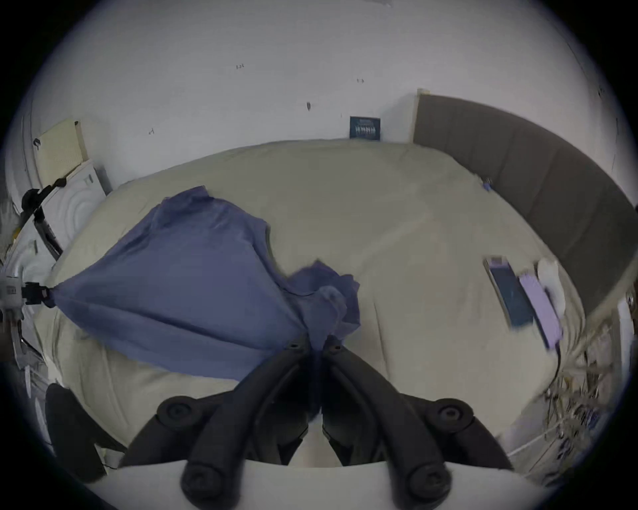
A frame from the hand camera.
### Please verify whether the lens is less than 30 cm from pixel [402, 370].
yes

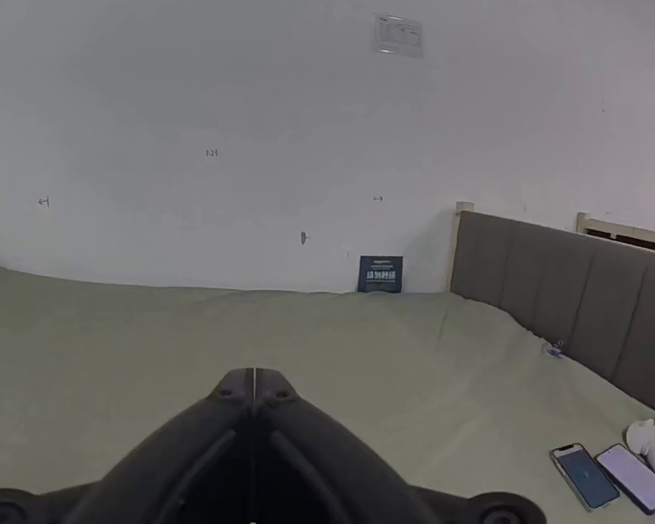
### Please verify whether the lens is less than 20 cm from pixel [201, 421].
yes

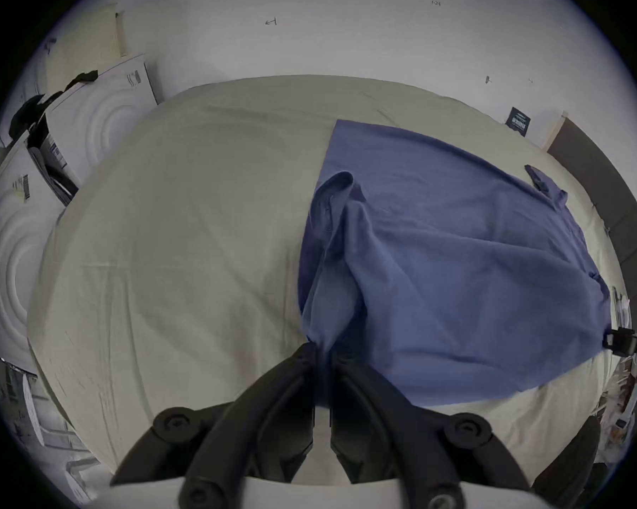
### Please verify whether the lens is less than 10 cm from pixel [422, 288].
no

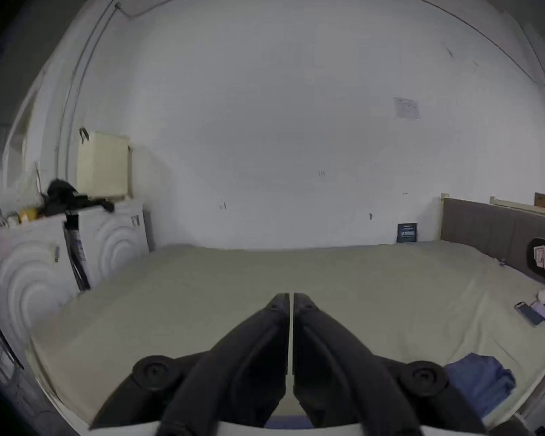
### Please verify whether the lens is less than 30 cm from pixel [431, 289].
no

